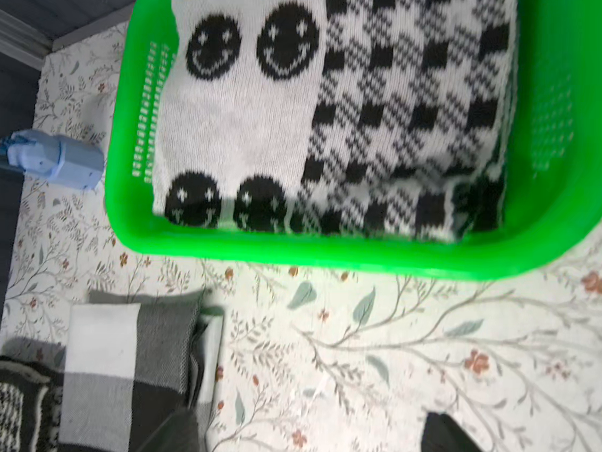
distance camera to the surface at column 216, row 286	39.2 cm
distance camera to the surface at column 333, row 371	31.1 cm
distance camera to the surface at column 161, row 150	34.5 cm
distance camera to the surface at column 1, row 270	63.3 cm
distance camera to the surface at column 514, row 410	24.2 cm
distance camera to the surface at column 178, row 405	34.8 cm
